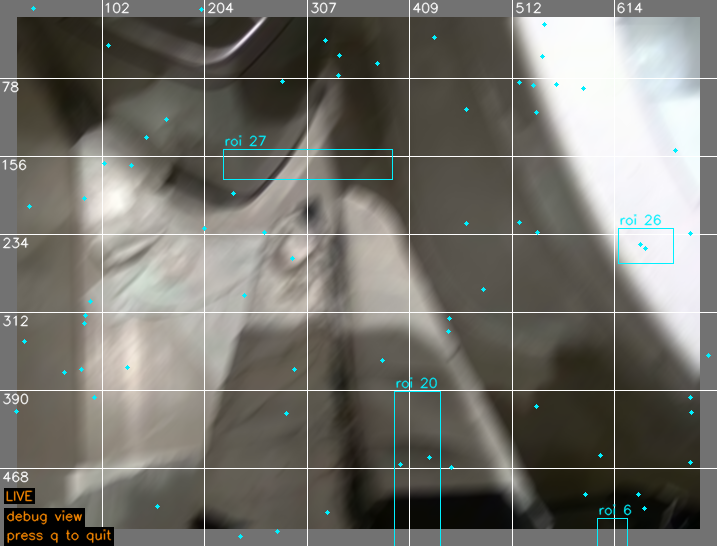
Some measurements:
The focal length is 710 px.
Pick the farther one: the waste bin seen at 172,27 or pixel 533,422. Farther: pixel 533,422
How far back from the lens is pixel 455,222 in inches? About 25.9 inches.
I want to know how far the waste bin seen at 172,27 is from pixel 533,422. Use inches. About 18.7 inches apart.
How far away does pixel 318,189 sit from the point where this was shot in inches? Approximately 28.5 inches.
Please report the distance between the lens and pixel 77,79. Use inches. Close to 23.2 inches.
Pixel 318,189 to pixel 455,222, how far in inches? Close to 5.9 inches.
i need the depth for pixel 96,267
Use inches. Estimated at 26.5 inches.
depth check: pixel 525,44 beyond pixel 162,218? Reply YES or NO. NO
